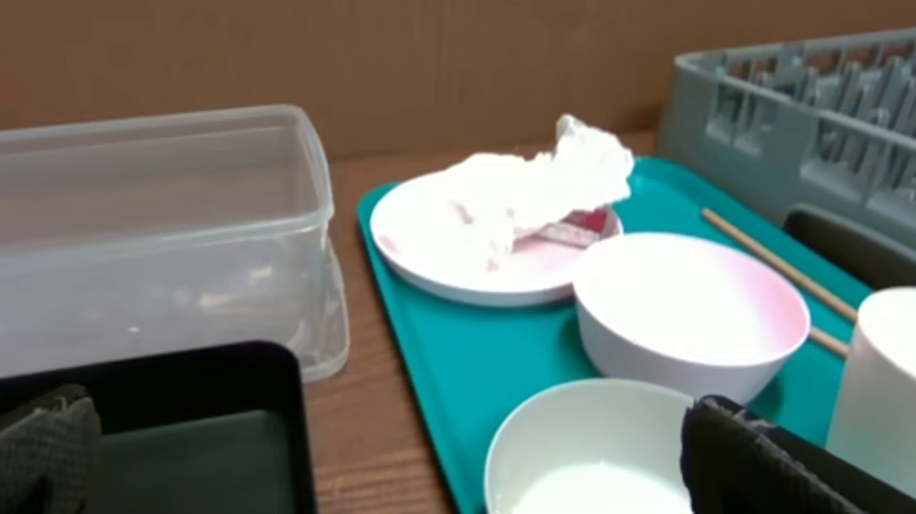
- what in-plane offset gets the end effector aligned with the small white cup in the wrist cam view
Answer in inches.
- 7.7in to the right / 4.0in down
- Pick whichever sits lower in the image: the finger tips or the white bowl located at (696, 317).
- the finger tips
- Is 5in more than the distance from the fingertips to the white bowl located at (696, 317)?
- no
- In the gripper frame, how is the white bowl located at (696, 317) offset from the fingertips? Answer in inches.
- 7.2in to the right / 6.0in down / 9.1in forward
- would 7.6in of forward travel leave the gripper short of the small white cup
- no
